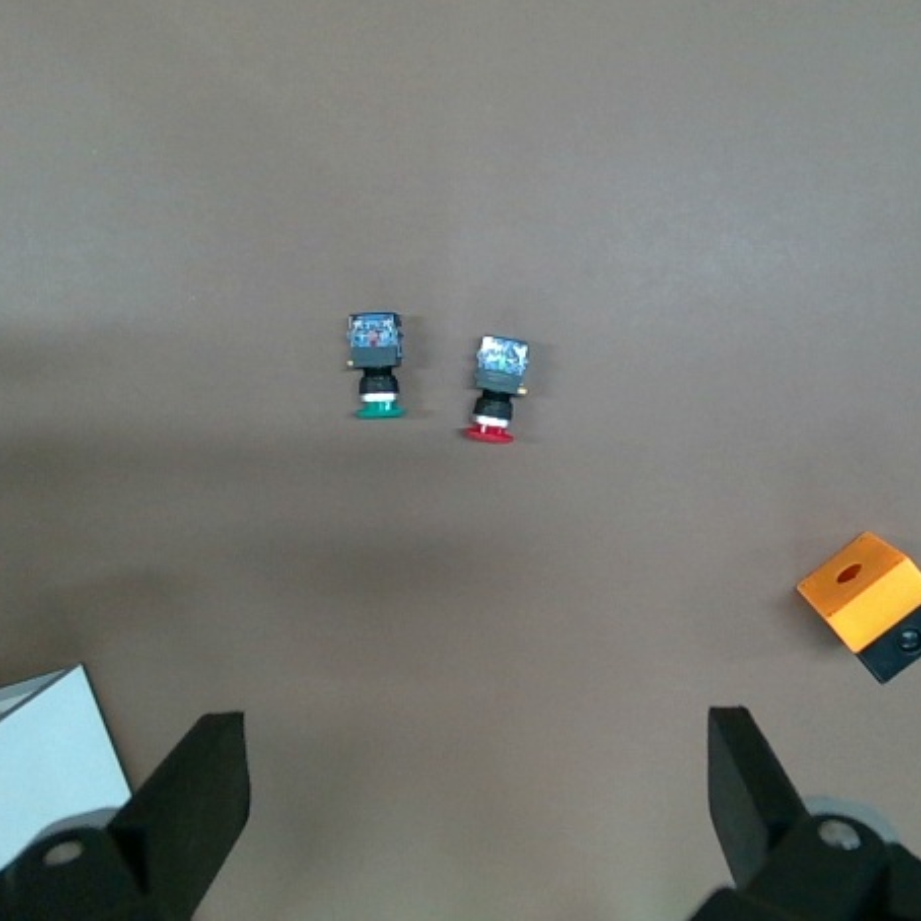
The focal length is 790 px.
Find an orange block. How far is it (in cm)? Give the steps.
Position in the image: (871, 585)
Edge pixels: (826, 620), (908, 556)
Apparent span = √((908 - 826)² + (620 - 556)²) = 104 px
Actual span ≈ 7.1 cm
Depth = focal length · actual span / apparent span = 790 · 7.1 / 104 = 53.9 cm
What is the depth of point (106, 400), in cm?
61.9
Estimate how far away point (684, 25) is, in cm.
56.4
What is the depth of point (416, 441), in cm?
61.5
